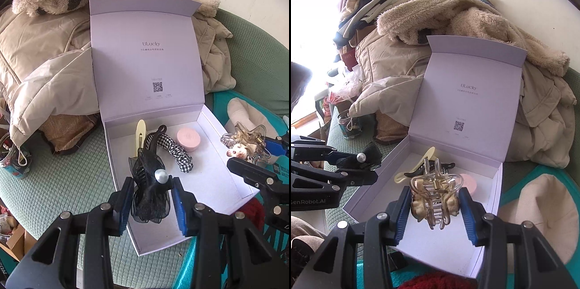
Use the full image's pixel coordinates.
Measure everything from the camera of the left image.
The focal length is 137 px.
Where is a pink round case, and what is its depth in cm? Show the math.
Position in the image: (188, 139)
Edges: (179, 129), (197, 147)
Apparent span = √((197 - 179)² + (147 - 129)²) = 25 px
Actual span ≈ 5.4 cm
Depth = focal length · actual span / apparent span = 137 · 5.4 / 25 = 29.6 cm
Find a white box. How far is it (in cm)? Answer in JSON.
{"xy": [217, 178], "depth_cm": 25.0}
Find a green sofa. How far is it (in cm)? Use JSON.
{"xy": [65, 182], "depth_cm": 21.7}
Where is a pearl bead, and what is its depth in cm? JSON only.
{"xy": [161, 176], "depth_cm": 9.8}
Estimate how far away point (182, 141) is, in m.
0.267
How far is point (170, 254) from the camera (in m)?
0.167
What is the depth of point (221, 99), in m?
0.416
